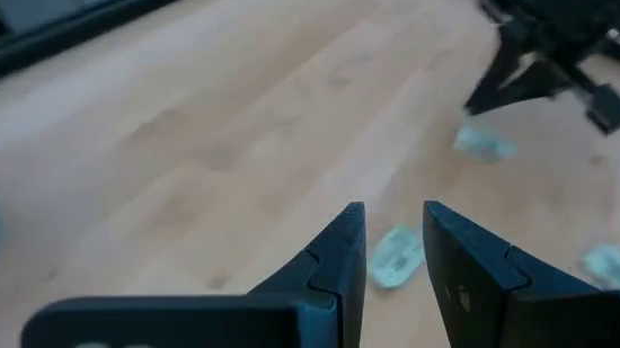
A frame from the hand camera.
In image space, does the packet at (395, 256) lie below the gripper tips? yes
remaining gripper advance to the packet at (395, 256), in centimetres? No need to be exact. 12 cm
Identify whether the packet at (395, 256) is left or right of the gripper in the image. right
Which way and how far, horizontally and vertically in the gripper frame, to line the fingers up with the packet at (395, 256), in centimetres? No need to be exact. right: 2 cm; down: 11 cm
